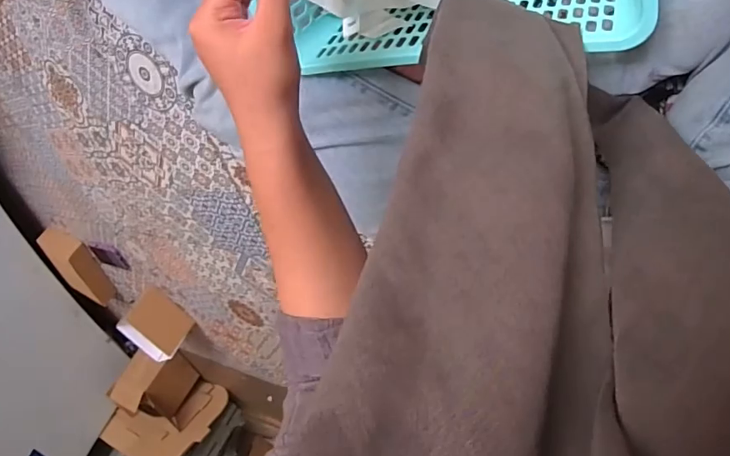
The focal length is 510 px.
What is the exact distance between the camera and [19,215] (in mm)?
1470

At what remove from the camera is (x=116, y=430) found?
5.700 feet

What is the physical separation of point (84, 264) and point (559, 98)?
1.59 metres

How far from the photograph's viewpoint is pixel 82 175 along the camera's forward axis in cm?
108.8

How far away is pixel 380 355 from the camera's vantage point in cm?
16.5

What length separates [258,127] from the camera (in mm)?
283

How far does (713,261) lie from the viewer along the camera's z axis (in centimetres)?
17.2

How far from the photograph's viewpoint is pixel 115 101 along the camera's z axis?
2.603ft

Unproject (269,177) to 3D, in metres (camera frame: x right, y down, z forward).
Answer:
(-0.057, -0.029, 0.299)

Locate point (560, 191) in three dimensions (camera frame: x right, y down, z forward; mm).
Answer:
(78, -14, 196)

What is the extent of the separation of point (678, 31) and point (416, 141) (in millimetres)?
214

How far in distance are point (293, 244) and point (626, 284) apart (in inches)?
7.78

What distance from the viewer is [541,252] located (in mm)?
179

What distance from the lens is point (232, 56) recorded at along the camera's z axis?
0.849 feet

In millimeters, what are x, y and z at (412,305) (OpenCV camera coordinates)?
(16, 28, 180)
